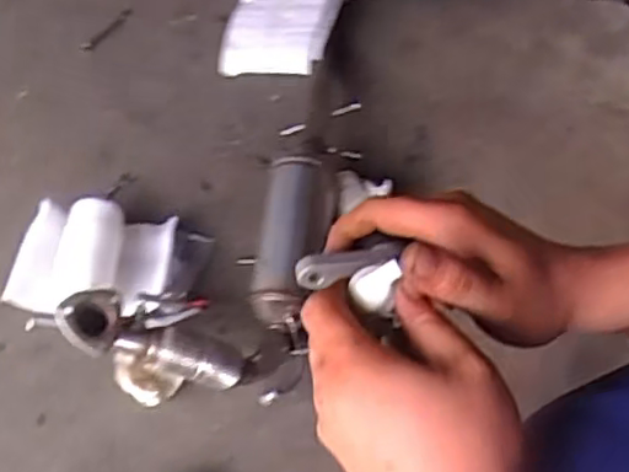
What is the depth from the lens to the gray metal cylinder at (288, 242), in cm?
158.0
